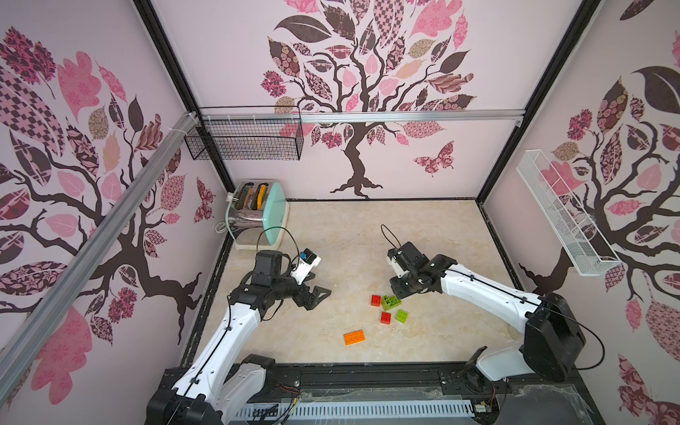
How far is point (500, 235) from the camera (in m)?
1.15
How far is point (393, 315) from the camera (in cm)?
88.7
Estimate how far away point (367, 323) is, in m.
0.87
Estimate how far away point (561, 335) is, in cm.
45.4
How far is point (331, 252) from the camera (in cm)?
105.8
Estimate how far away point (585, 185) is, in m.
0.73
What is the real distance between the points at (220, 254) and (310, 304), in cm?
61.7
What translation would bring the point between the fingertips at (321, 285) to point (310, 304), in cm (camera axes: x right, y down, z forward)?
-2.2, 2.8, -9.4
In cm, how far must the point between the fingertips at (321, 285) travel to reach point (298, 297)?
10.2
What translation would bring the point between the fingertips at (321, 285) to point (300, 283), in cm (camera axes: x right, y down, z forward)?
-4.8, -2.5, -9.1
